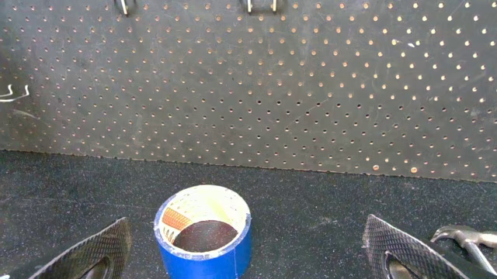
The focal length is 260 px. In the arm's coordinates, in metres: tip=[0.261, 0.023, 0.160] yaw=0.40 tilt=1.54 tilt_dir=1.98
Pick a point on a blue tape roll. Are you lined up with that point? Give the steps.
Blue tape roll: pixel (221, 263)
Spot straight below the gripper: below the image
Gap right in the image ≈ -0.023 m
Gap up in the image ≈ 0.063 m
Image right, in the arm's axes = (cos(yaw), sin(yaw)) = (cos(0.40), sin(0.40)) = (0.921, 0.389)
Image up, in the arm's axes = (-sin(yaw), cos(yaw)) = (-0.389, 0.921)
Move = gap right * image right + gap up * image up = -0.023 * (0.921, 0.389) + 0.063 * (-0.389, 0.921) = (-0.046, 0.049) m
New position = tip + move = (0.261, 0.023) + (-0.046, 0.049) = (0.215, 0.072) m
Length of the move = sqrt((-0.046)^2 + 0.049^2) = 0.067 m
Lined up (within 0.02 m)? 0.067 >= 0.02, so no
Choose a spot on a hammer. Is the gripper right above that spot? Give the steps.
Hammer: pixel (468, 237)
Spot straight below the gripper: below the image
Gap right in the image ≈ 0.221 m
Gap up in the image ≈ 0.107 m
Image right, in the arm's axes = (cos(yaw), sin(yaw)) = (cos(0.40), sin(0.40)) = (0.921, 0.389)
Image up, in the arm's axes = (-sin(yaw), cos(yaw)) = (-0.389, 0.921)
Move = gap right * image right + gap up * image up = 0.221 * (0.921, 0.389) + 0.107 * (-0.389, 0.921) = (0.162, 0.185) m
New position = tip + move = (0.261, 0.023) + (0.162, 0.185) = (0.423, 0.208) m
Length of the move = sqrt(0.162^2 + 0.185^2) = 0.246 m
Lined up (within 0.02 m)? 0.246 >= 0.02, so no
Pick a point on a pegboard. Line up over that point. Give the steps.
Pegboard: pixel (342, 86)
Spot straight below the gripper: below the image
Gap right in the image ≈ 0.112 m
Gap up in the image ≈ 0.237 m
Image right, in the arm's axes = (cos(yaw), sin(yaw)) = (cos(0.40), sin(0.40)) = (0.921, 0.389)
Image up, in the arm's axes = (-sin(yaw), cos(yaw)) = (-0.389, 0.921)
Move = gap right * image right + gap up * image up = 0.112 * (0.921, 0.389) + 0.237 * (-0.389, 0.921) = (0.011, 0.262) m
New position = tip + move = (0.261, 0.023) + (0.011, 0.262) = (0.272, 0.285) m
Length of the move = sqrt(0.011^2 + 0.262^2) = 0.262 m
Lined up before the move (within 0.02 m)? 0.262 >= 0.02, so no
